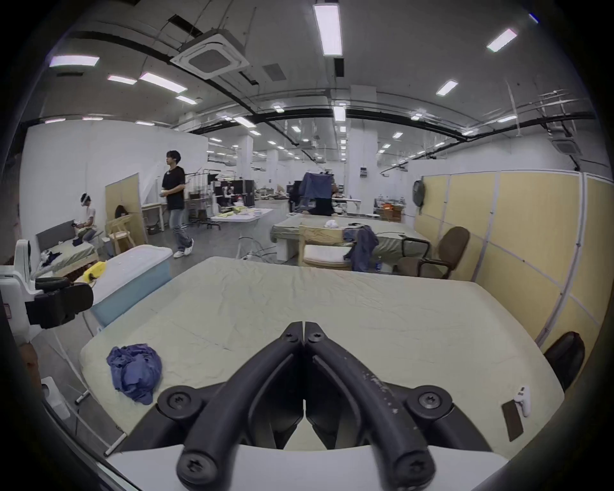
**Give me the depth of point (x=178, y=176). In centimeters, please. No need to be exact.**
222

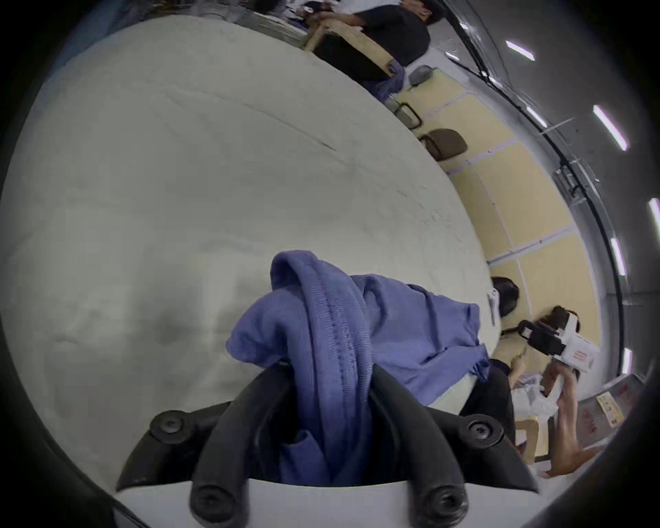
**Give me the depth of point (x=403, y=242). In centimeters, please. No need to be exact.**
29

